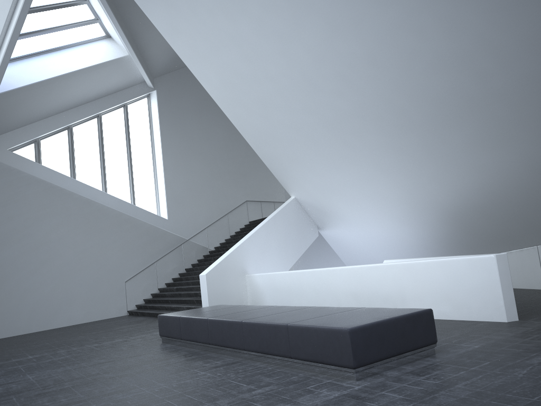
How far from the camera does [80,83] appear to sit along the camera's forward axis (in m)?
16.9

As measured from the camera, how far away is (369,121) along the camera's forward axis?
35.7 feet

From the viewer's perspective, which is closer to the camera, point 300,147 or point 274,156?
point 300,147

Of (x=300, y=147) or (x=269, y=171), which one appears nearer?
(x=300, y=147)

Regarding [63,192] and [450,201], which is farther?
[63,192]

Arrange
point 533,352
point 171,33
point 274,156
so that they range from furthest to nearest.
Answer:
1. point 274,156
2. point 171,33
3. point 533,352

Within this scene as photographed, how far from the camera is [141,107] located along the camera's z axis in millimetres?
20970

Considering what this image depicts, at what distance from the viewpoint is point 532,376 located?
4558mm

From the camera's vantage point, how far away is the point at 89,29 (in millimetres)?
16746

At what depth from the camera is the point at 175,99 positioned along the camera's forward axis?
21.8 meters

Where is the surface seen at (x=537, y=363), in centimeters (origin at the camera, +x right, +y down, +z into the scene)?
(284, 171, 499)

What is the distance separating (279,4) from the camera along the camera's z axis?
30.4 feet

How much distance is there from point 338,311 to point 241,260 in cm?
758

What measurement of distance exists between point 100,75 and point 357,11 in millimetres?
12157

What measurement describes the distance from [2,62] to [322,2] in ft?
29.9

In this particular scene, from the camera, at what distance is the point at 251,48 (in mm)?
11113

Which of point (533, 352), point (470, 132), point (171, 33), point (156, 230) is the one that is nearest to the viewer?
point (533, 352)

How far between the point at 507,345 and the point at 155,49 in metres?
17.3

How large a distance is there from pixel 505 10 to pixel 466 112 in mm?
2406

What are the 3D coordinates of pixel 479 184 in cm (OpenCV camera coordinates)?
(469, -41, 1049)

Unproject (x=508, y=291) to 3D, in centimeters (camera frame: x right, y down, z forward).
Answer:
(386, 143, 760)

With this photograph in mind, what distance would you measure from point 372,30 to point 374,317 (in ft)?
17.4

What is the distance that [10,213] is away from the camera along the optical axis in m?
15.4
